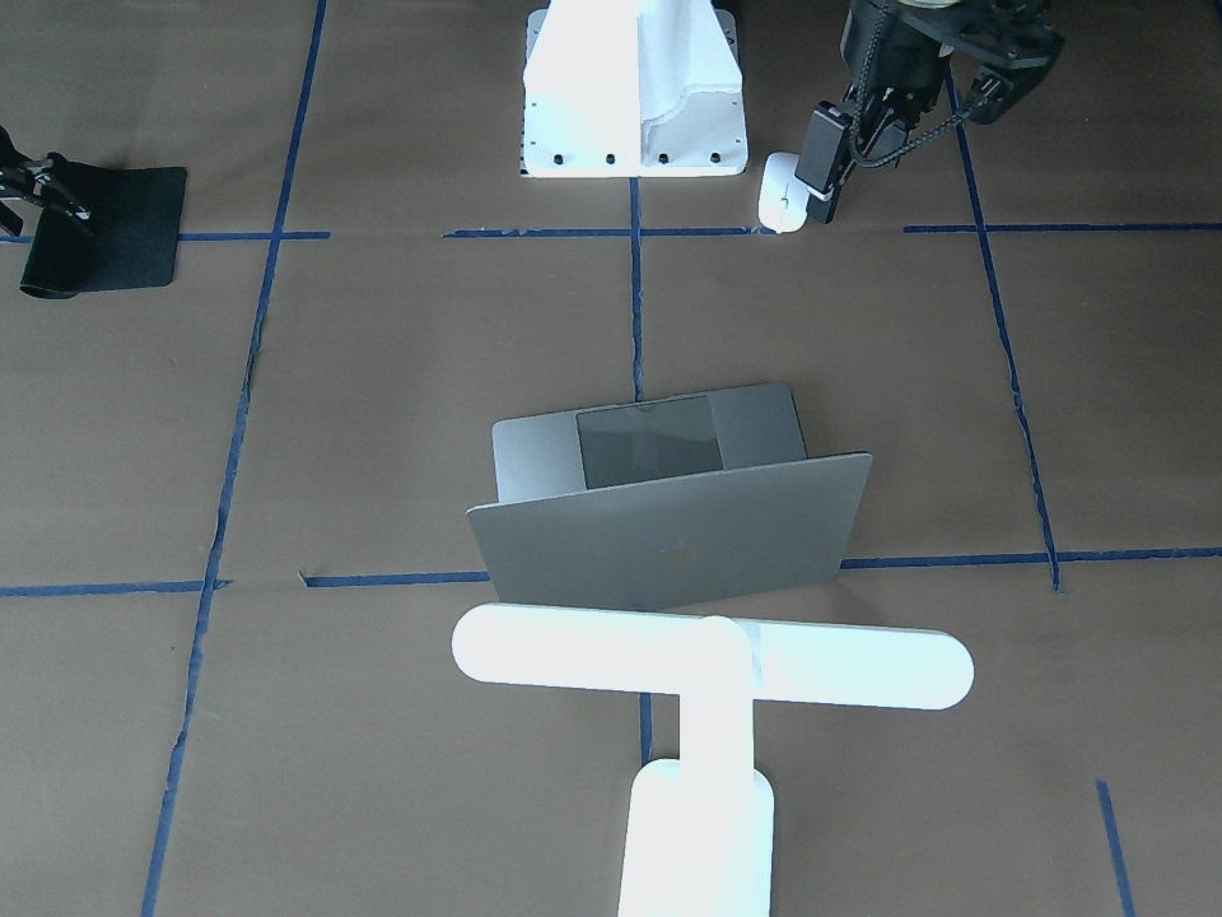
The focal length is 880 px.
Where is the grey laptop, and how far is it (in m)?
(699, 499), 0.665 m
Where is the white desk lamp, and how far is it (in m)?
(699, 831), 0.422 m
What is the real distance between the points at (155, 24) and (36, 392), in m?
0.517
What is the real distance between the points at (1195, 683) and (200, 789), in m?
0.887
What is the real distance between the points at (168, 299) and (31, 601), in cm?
33.0
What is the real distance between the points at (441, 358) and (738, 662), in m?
0.590
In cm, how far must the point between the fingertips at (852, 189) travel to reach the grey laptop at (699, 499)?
27.6
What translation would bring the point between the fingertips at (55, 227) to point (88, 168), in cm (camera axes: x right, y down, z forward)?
-0.9, -8.4, 6.3
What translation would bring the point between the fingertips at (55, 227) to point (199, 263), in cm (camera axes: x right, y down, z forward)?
13.8, 3.2, 2.7
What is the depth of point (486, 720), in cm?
77.6
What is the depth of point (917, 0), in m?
0.539
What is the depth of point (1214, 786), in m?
0.780
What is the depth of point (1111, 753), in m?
0.784
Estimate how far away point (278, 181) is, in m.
1.008
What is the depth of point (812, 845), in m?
0.746
